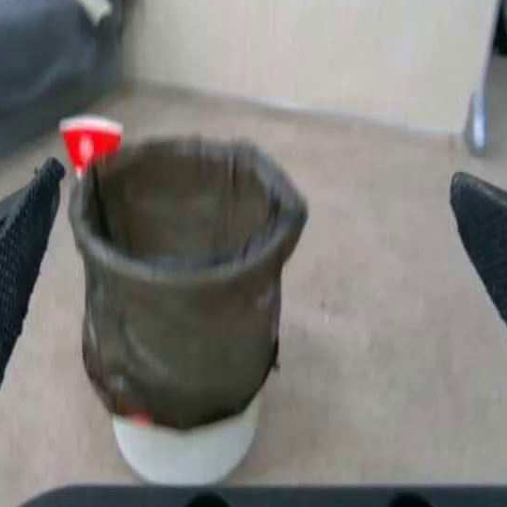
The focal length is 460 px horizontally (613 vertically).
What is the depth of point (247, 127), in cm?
144.1
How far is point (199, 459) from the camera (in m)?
0.508
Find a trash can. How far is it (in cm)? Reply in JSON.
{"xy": [189, 224], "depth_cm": 65.8}
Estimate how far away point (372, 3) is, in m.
1.412
